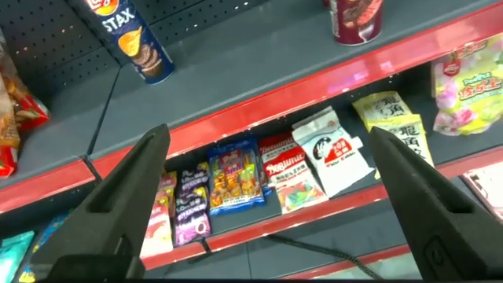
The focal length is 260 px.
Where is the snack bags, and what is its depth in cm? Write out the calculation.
Pixel: (235, 173)
Opposite edges: (210, 181), (262, 170)
Size in pixels = √((262 - 210)² + (181 - 170)²) = 53 px
Actual size ≈ 16.0 cm
Depth = focal length · actual size / size in pixels = 260 · 16.0 / 53 = 78.5 cm
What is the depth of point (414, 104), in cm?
75.1
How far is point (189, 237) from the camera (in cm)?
73.2
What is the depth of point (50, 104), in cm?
62.2
